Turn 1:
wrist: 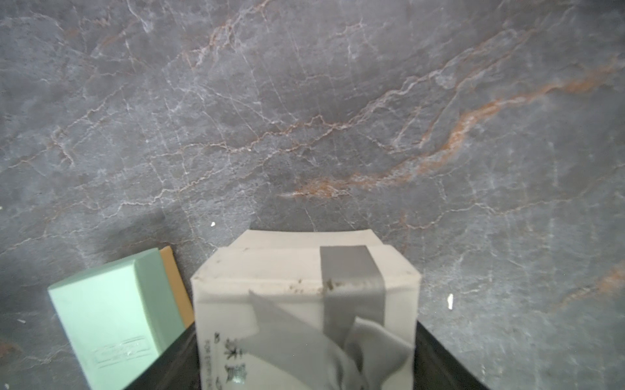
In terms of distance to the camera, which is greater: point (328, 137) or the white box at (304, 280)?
Point (328, 137) lies farther out.
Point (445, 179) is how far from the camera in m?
About 0.117 metres.
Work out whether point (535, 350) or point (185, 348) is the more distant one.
Point (535, 350) is more distant.
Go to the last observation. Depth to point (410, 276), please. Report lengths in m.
The camera is 0.069 metres from point (410, 276).
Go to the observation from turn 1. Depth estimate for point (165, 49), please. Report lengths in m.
The depth is 0.119 metres.
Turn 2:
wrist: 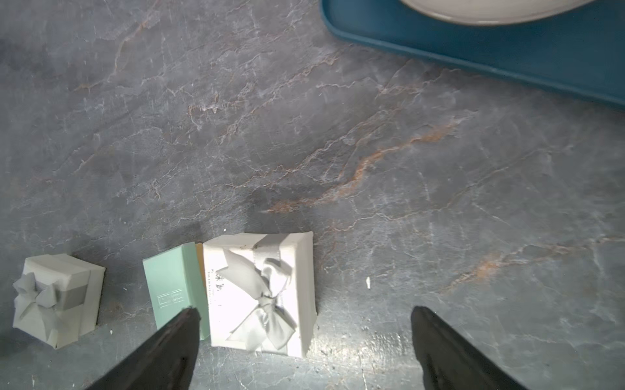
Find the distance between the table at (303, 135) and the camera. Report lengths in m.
Looks like 0.202 metres.
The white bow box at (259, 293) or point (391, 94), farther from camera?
Point (391, 94).
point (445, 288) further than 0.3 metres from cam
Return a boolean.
False
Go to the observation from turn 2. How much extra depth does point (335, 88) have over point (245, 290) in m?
Close to 0.043 metres.
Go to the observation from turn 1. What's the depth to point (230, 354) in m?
The camera is 0.069 metres from point (230, 354).
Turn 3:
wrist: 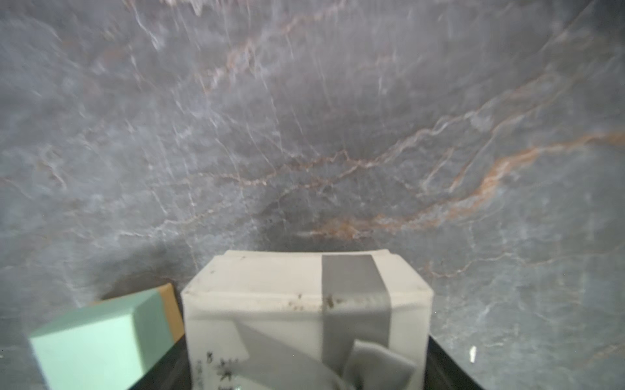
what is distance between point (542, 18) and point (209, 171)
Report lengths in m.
Close to 0.169 metres.
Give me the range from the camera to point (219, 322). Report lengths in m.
Maybe 0.061 metres.
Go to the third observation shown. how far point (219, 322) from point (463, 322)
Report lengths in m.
Best guess: 0.125 metres.
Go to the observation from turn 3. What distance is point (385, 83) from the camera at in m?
Maybe 0.104 metres.
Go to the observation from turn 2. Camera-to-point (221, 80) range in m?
Roughly 0.229 metres from the viewpoint.
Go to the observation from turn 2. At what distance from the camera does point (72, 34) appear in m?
Its depth is about 0.298 metres.
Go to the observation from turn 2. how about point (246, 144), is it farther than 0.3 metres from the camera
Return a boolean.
False
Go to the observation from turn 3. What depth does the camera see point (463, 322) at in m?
About 0.116 metres.
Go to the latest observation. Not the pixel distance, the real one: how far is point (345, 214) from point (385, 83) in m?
Looks like 0.062 metres.
